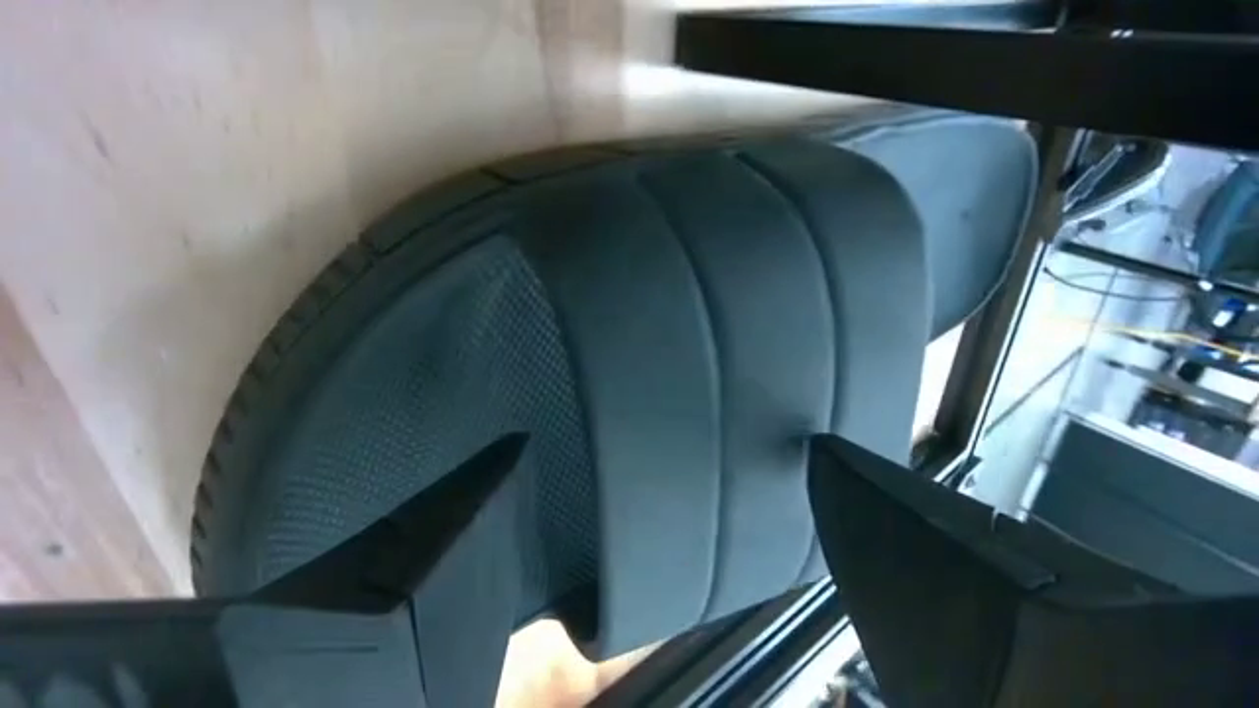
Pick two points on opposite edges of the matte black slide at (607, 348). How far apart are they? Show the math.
Actual size ≈ 9.3 cm
Endpoints: (534, 156), (710, 617)
Apparent size = √((710 − 534)² + (617 − 156)²) = 493 px
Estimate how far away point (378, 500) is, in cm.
10.5
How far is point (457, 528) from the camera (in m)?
0.070
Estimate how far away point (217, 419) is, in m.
0.105
